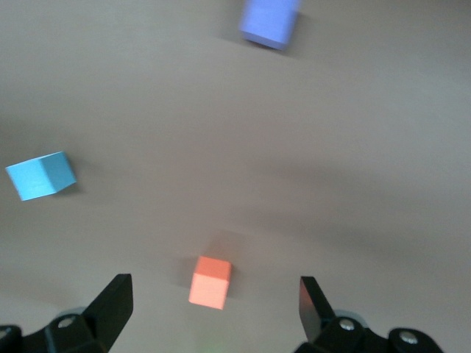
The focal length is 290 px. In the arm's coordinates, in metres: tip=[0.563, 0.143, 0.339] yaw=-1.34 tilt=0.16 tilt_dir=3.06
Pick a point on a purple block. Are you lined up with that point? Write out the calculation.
Purple block: pixel (269, 20)
Where the gripper would land: (239, 159)
Error right in the picture ≈ 0.045 m
Error up in the picture ≈ 0.200 m
Picture right, in the arm's axes = (cos(yaw), sin(yaw)) = (cos(-1.34), sin(-1.34)) = (0.229, -0.973)
Picture up, in the arm's axes = (-sin(yaw), cos(yaw)) = (0.973, 0.229)
Move = error right × picture right + error up × picture up = 0.045 × (0.229, -0.973) + 0.200 × (0.973, 0.229) = (0.205, 0.002) m
Goal = tip + move = (0.563, 0.143) + (0.205, 0.002) = (0.768, 0.145) m
Length of the move = √(0.205² + 0.002²) = 0.205 m
Lined up (within 0.02 m)? 0.205 ≥ 0.02, so no
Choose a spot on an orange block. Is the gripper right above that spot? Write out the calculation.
Orange block: pixel (210, 282)
Where the gripper would land: (239, 159)
Error right in the picture ≈ -0.050 m
Error up in the picture ≈ -0.209 m
Picture right, in the arm's axes = (cos(yaw), sin(yaw)) = (cos(-1.34), sin(-1.34)) = (0.229, -0.973)
Picture up, in the arm's axes = (-sin(yaw), cos(yaw)) = (0.973, 0.229)
Move = error right × picture right + error up × picture up = -0.050 × (0.229, -0.973) + (-0.209) × (0.973, 0.229) = (-0.215, 0.001) m
Goal = tip + move = (0.563, 0.143) + (-0.215, 0.001) = (0.348, 0.144) m
Length of the move = √((-0.215)² + 0.001²) = 0.215 m
Lined up (within 0.02 m)? 0.215 ≥ 0.02, so no
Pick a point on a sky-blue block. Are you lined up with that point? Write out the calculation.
Sky-blue block: pixel (43, 175)
Where the gripper would land: (239, 159)
Error right in the picture ≈ -0.314 m
Error up in the picture ≈ -0.015 m
Picture right, in the arm's axes = (cos(yaw), sin(yaw)) = (cos(-1.34), sin(-1.34)) = (0.229, -0.973)
Picture up, in the arm's axes = (-sin(yaw), cos(yaw)) = (0.973, 0.229)
Move = error right × picture right + error up × picture up = -0.314 × (0.229, -0.973) + (-0.015) × (0.973, 0.229) = (-0.087, 0.302) m
Goal = tip + move = (0.563, 0.143) + (-0.087, 0.302) = (0.476, 0.445) m
Length of the move = √((-0.087)² + 0.302²) = 0.314 m
Lined up (within 0.02 m)? 0.314 ≥ 0.02, so no
